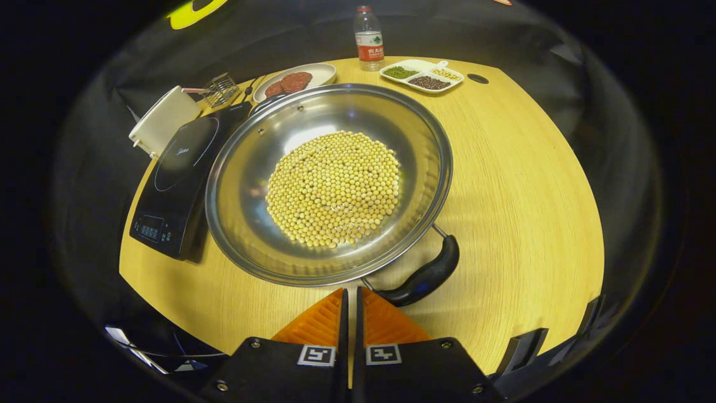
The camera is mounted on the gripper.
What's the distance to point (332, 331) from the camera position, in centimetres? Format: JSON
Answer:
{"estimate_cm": 8.5}
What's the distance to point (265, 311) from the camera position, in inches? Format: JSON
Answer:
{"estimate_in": 7.3}
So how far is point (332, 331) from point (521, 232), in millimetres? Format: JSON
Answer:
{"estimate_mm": 244}
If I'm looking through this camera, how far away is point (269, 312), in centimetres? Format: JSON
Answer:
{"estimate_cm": 18.6}
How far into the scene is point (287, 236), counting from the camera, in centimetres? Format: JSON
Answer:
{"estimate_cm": 20.3}
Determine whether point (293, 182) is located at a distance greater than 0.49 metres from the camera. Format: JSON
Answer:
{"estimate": false}
